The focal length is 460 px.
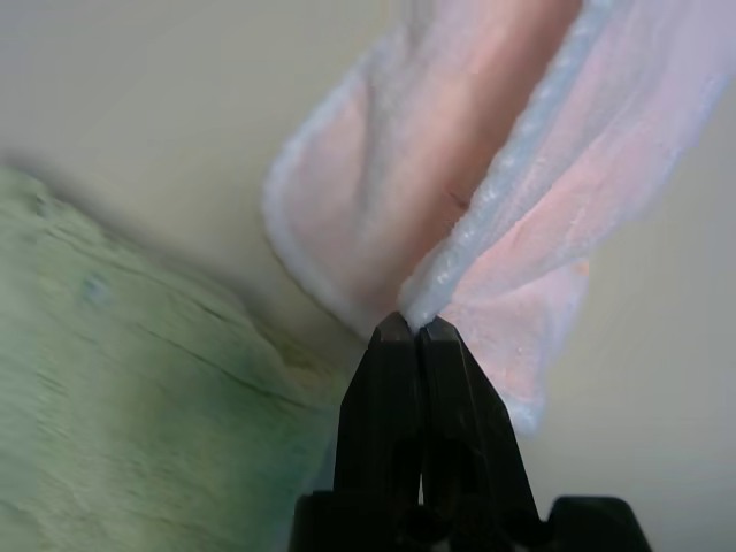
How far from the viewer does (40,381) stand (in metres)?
0.15

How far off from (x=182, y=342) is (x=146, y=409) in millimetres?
24

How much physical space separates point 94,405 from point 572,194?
0.17m

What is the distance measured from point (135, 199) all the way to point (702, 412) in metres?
0.24

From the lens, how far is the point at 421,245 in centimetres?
18.2

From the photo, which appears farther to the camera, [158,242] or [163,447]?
[158,242]

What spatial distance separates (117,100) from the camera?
0.20 m

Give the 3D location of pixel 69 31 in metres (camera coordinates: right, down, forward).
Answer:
(-0.135, -0.115, 0.207)

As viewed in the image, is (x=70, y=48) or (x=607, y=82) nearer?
(x=607, y=82)

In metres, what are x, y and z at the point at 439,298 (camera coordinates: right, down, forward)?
(0.017, 0.004, 0.106)

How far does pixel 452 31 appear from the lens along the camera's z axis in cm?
18.8

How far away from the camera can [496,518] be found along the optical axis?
6.1cm

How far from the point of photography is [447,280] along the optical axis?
107 millimetres

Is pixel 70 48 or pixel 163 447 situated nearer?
pixel 163 447

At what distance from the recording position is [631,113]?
0.506 feet

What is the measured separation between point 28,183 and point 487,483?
182 mm

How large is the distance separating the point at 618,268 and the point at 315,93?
0.469 feet

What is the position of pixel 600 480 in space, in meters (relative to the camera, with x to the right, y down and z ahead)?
(0.087, 0.073, 0.170)

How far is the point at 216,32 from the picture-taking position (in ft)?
0.66

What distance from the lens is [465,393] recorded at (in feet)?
0.26

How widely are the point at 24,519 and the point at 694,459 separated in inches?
8.97
